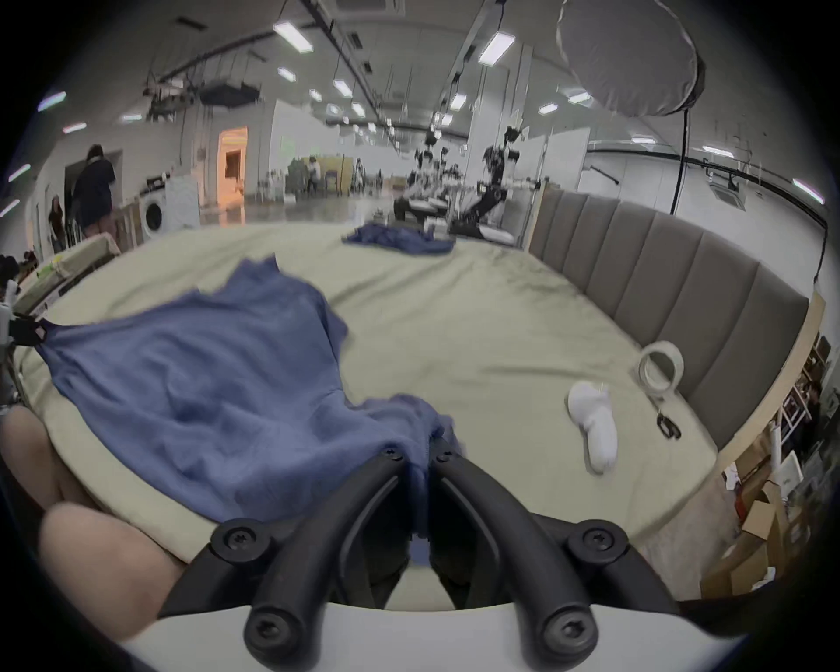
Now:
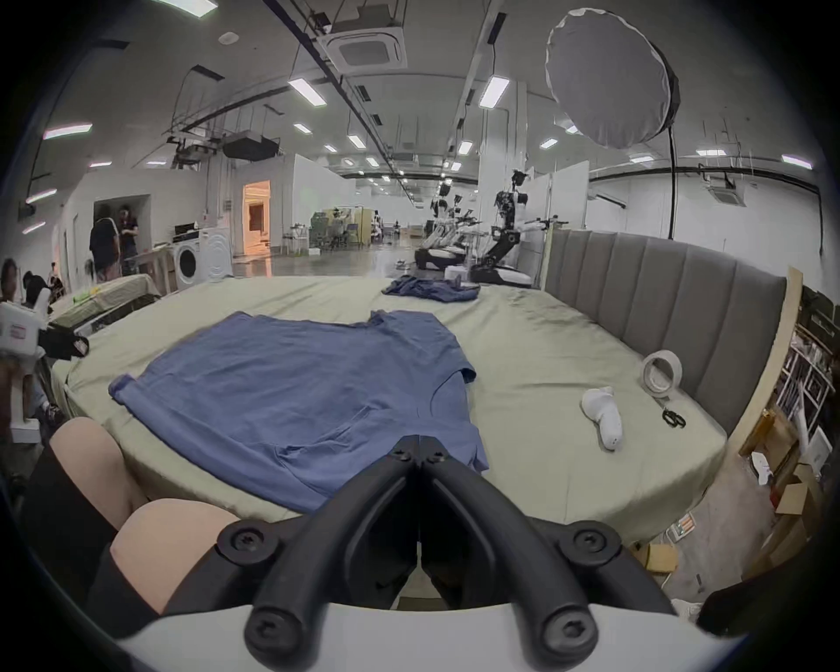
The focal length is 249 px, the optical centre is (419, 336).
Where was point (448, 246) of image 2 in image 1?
[430, 198]
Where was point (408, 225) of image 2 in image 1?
[392, 176]
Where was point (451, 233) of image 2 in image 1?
[434, 185]
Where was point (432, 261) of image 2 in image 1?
[411, 212]
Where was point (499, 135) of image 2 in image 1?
[496, 93]
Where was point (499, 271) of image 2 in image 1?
[481, 227]
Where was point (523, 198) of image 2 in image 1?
[514, 155]
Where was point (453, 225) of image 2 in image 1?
[436, 177]
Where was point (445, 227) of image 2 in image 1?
[428, 178]
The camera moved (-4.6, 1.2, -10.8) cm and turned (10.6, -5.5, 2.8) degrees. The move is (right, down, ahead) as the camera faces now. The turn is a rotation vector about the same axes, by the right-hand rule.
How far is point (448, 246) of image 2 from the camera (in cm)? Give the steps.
In image 1: (430, 198)
Lens distortion: too large to triangulate
Estimated depth ≈ 456.8 cm
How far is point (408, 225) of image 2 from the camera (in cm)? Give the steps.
In image 1: (392, 176)
Lens distortion: too large to triangulate
Estimated depth ≈ 722.2 cm
